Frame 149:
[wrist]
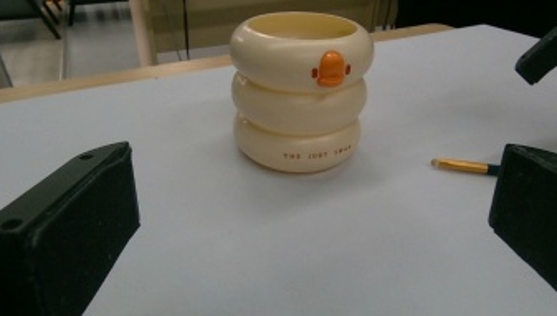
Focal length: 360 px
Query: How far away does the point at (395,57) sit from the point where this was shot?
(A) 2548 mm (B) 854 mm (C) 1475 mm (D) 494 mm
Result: (D) 494 mm
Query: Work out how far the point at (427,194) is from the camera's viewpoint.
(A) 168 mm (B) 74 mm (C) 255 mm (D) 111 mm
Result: (C) 255 mm
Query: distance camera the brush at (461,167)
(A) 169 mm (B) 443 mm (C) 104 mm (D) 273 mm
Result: (D) 273 mm
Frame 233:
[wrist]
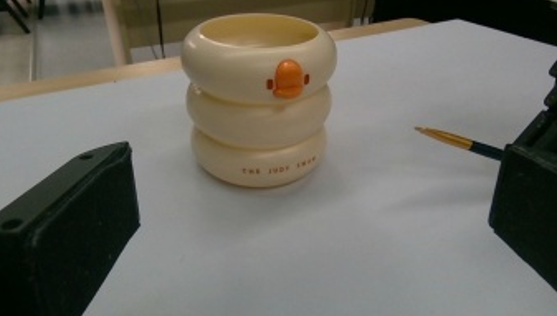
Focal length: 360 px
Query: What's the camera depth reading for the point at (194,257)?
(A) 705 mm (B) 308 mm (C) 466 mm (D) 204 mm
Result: (D) 204 mm
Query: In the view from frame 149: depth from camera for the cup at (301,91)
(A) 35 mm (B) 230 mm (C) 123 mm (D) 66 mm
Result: (B) 230 mm
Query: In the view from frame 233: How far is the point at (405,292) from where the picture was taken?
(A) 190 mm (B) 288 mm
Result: (A) 190 mm
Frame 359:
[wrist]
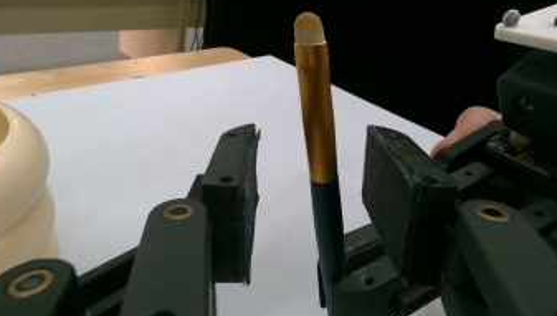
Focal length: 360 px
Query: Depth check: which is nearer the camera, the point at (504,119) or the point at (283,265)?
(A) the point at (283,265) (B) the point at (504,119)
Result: (B) the point at (504,119)
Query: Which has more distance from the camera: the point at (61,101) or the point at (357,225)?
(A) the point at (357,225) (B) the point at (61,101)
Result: (B) the point at (61,101)
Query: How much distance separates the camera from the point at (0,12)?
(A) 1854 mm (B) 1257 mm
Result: (B) 1257 mm
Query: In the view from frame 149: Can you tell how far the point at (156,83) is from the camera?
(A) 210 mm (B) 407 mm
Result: (B) 407 mm
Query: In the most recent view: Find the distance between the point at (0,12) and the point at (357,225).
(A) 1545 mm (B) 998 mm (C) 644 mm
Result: (A) 1545 mm
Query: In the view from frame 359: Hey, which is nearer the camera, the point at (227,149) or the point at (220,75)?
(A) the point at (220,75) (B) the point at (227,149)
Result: (B) the point at (227,149)
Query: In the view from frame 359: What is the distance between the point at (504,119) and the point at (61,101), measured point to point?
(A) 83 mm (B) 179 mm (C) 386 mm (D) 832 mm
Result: (C) 386 mm
